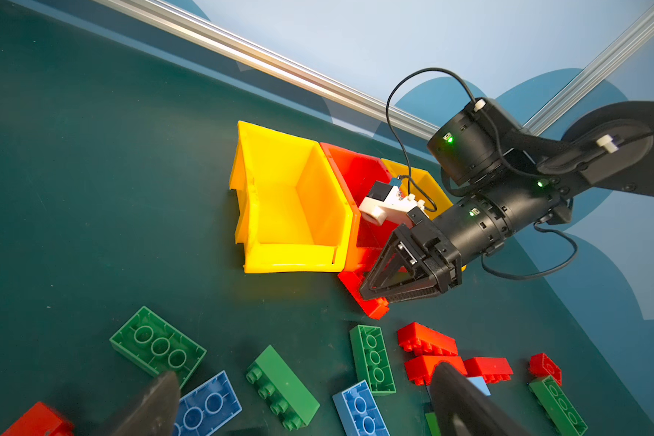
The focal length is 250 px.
Q1. Would the hand remain short of the red brick located at (375,310) following a 320mm forward move along its axis? (Y/N)
A1. N.

Q2. How far left or right of the fingertips is the red brick located at (375,310)? No need to be exact.
A2. 87mm right.

